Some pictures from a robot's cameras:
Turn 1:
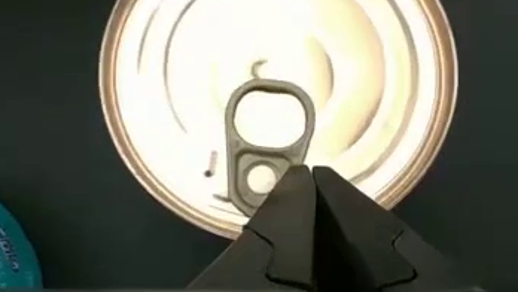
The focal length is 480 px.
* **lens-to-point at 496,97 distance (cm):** 16.0
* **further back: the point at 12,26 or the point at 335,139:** point at 12,26
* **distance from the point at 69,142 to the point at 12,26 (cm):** 4.8
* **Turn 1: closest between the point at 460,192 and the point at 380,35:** point at 380,35
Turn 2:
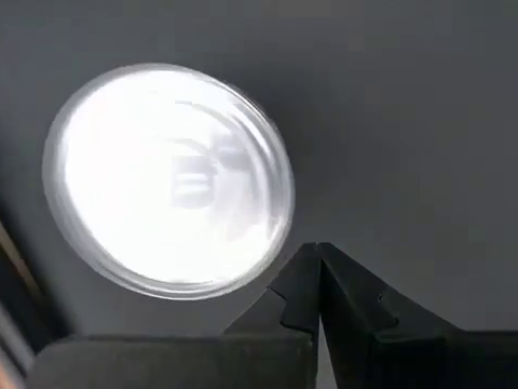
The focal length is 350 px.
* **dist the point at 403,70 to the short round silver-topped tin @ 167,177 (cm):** 10.3
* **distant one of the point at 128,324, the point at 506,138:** point at 128,324
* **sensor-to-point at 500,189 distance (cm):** 15.2
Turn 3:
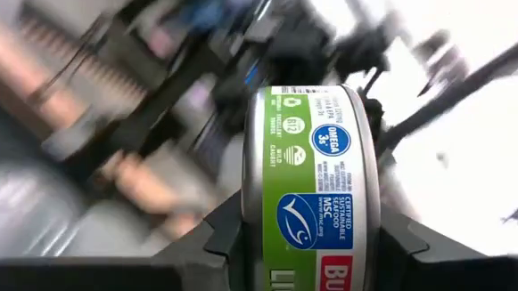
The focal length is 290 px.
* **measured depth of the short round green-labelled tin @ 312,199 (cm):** 7.2
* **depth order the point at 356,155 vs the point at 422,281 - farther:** point at 356,155
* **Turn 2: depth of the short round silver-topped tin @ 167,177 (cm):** 13.0
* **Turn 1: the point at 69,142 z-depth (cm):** 15.9
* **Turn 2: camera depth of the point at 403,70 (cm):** 14.1
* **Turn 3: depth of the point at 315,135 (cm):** 8.1
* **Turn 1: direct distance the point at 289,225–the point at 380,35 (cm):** 6.5
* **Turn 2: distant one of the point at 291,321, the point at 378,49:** point at 378,49
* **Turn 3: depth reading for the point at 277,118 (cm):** 8.6
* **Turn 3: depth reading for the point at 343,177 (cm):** 7.4
